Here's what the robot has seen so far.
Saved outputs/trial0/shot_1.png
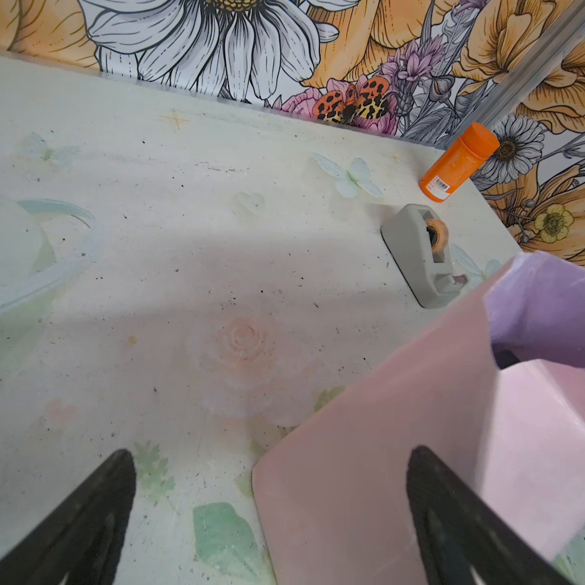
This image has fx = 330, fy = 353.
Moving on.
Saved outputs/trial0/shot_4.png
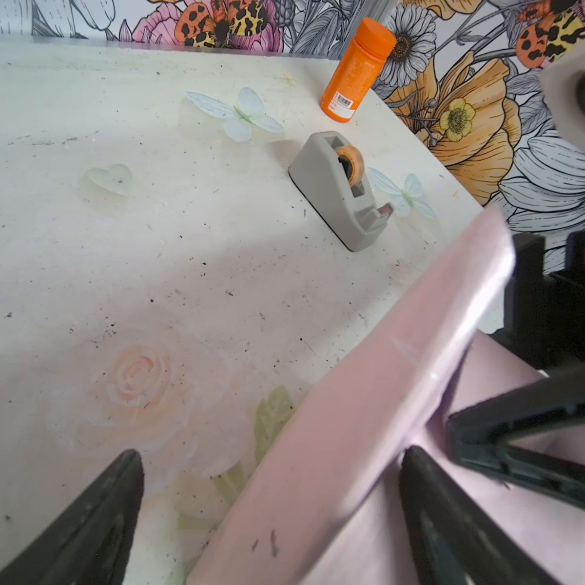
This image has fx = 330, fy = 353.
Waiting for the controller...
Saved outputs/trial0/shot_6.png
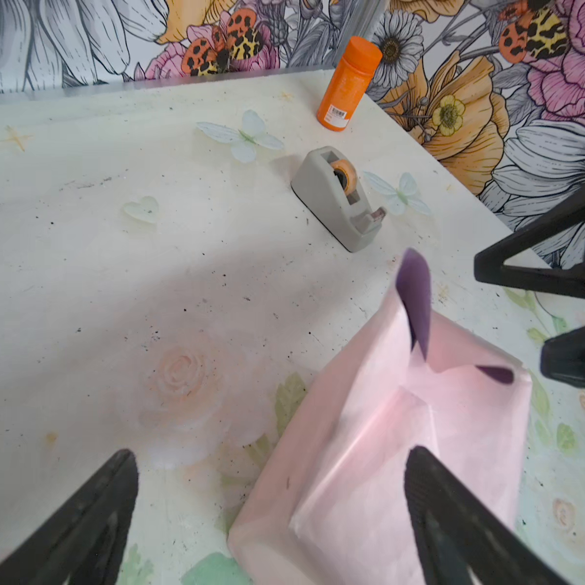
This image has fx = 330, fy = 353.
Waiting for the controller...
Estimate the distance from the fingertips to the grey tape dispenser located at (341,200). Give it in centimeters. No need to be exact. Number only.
33

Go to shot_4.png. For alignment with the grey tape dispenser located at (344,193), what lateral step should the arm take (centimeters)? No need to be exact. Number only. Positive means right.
+8

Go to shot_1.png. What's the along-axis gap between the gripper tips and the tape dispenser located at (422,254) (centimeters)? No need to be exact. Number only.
30

